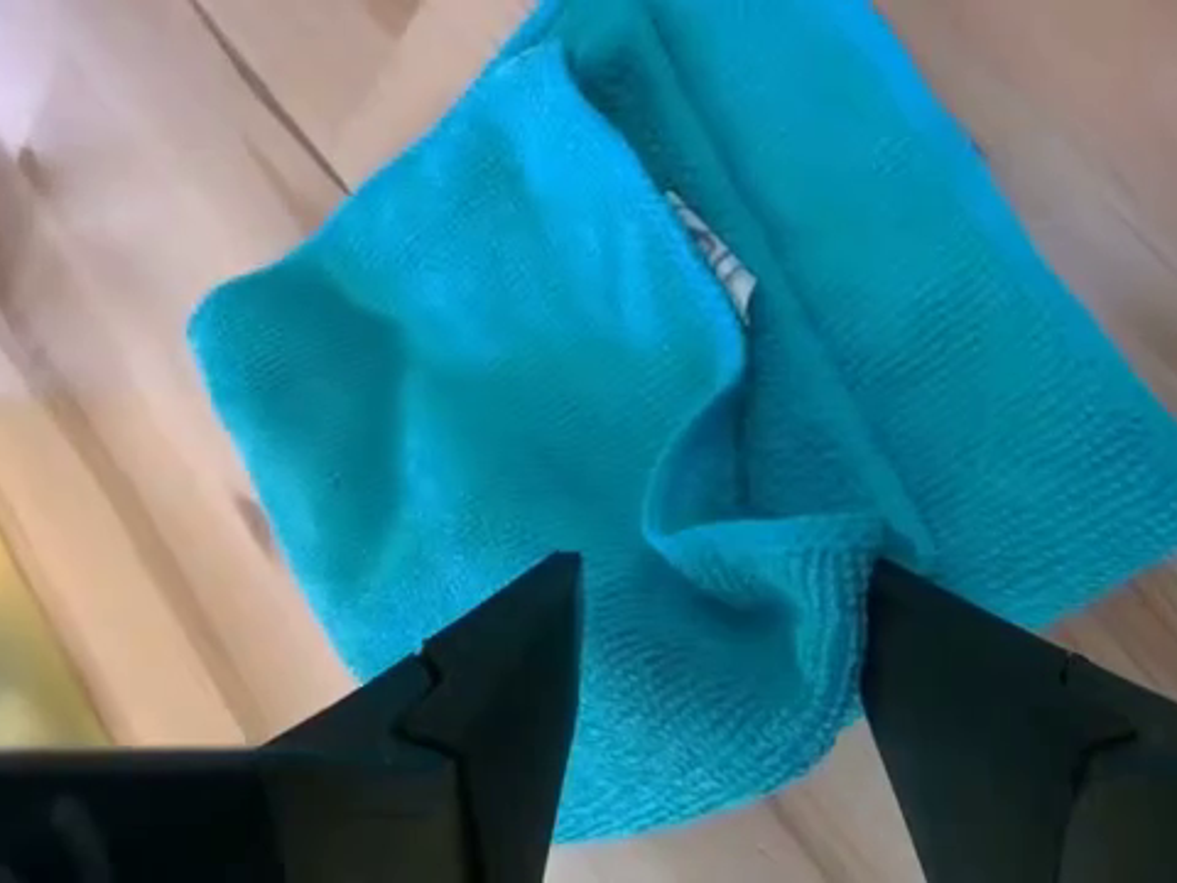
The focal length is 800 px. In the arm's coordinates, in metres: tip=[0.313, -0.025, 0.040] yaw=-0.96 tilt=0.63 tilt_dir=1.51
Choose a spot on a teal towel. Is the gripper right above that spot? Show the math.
Teal towel: at (834, 420)
Spot straight below the gripper: (724, 585)
Error right in the image ≈ 0.009 m
Error up in the image ≈ 0.024 m
Image right, in the arm's axes = (cos(yaw), sin(yaw)) = (cos(-0.96), sin(-0.96)) = (0.574, -0.819)
Image up, in the arm's axes = (-sin(yaw), cos(yaw)) = (0.819, 0.574)
Move = error right * image right + error up * image up = 0.009 * (0.574, -0.819) + 0.024 * (0.819, 0.574) = (0.025, 0.006) m
Goal = tip + move = (0.313, -0.025) + (0.025, 0.006) = (0.338, -0.019) m
Length of the move = sqrt(0.025^2 + 0.006^2) = 0.026 m
Lined up (within 0.02 m)? 0.026 >= 0.02, so no
